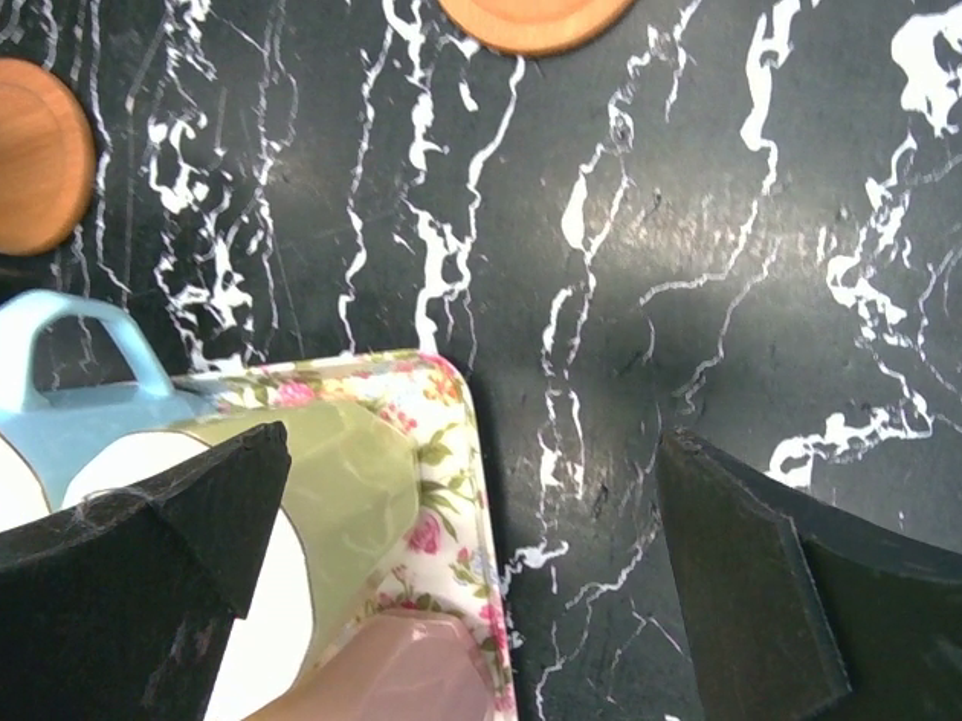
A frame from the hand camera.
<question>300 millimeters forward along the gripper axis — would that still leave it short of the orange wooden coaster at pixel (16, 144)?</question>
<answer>no</answer>
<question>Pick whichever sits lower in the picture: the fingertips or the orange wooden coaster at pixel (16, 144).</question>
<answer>the fingertips</answer>
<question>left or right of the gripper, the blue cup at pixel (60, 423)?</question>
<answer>left</answer>
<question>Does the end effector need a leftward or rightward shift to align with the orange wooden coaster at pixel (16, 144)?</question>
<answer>left</answer>
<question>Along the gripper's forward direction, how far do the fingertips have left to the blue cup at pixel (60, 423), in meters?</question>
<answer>approx. 0.040 meters</answer>
